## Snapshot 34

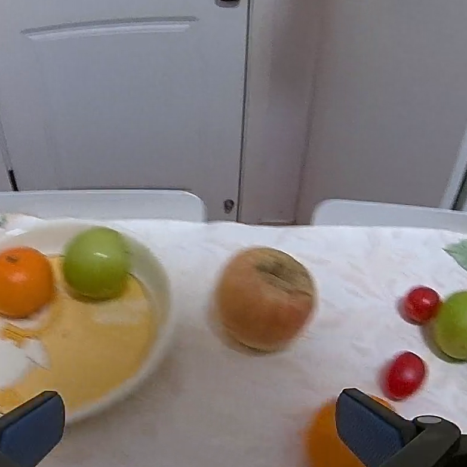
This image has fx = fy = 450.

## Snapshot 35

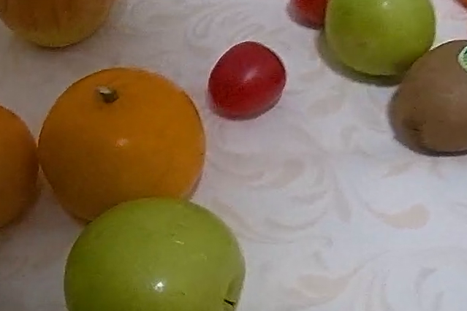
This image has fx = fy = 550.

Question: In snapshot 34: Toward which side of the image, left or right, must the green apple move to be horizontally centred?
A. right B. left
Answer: A

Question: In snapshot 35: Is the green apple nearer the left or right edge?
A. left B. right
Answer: A

